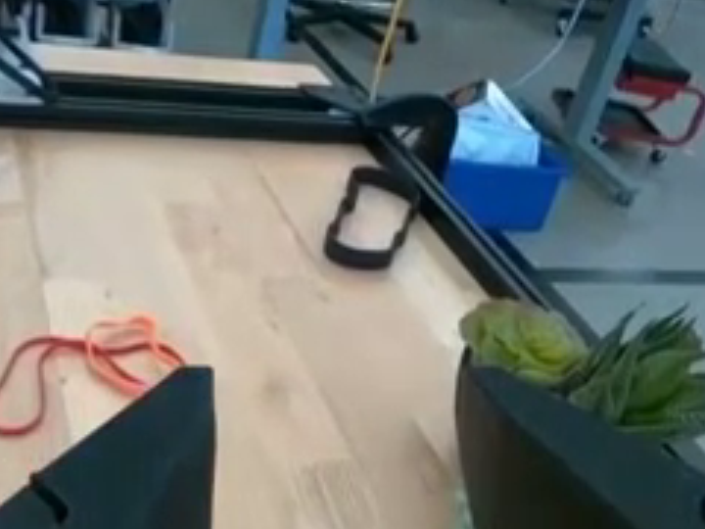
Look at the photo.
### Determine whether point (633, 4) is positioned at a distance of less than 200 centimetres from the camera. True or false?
False.

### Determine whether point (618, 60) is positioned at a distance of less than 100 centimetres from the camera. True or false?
False.

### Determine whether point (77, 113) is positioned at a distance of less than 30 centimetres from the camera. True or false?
False.

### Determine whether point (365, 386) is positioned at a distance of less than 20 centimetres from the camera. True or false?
False.

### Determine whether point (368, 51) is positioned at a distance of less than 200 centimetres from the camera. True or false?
False.

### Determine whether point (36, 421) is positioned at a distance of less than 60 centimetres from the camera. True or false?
True.

